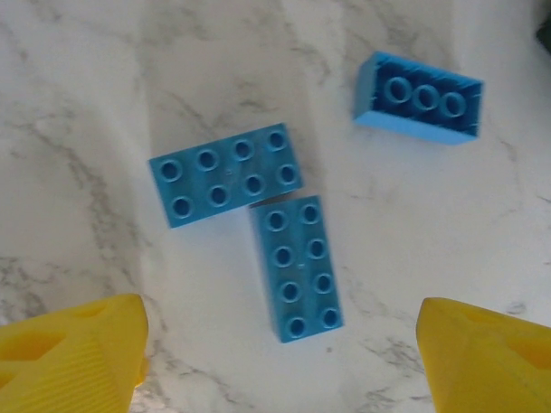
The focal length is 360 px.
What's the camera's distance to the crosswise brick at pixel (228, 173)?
15.5 centimeters.
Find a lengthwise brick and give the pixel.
(298, 265)
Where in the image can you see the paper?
No paper in this image.
